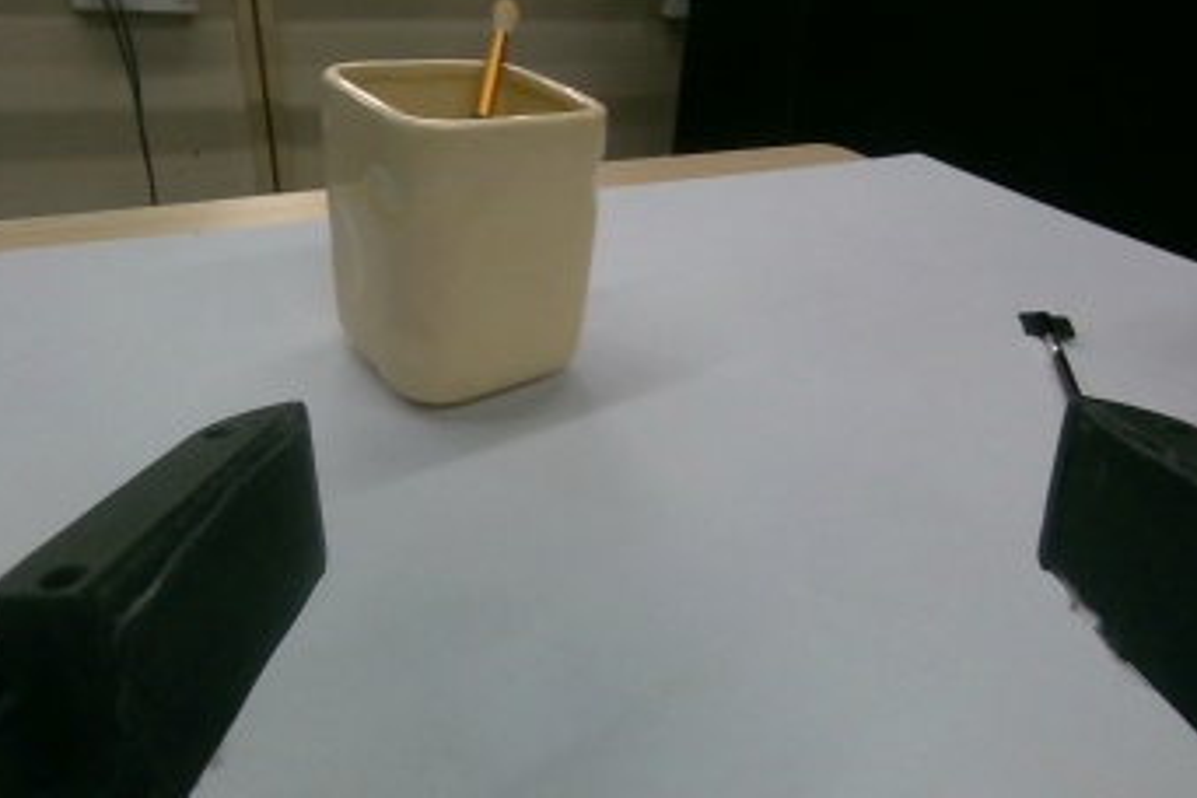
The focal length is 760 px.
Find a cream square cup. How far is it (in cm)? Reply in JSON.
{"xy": [463, 225], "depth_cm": 24.7}
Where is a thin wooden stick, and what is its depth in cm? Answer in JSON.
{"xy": [491, 85], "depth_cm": 30.1}
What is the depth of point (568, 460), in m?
0.276
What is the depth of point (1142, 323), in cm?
43.7
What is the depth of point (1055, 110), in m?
1.033
